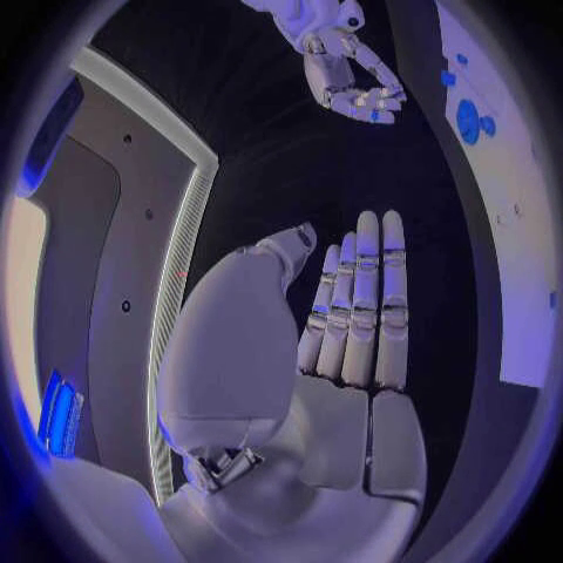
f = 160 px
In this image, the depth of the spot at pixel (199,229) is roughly 4.3 ft.
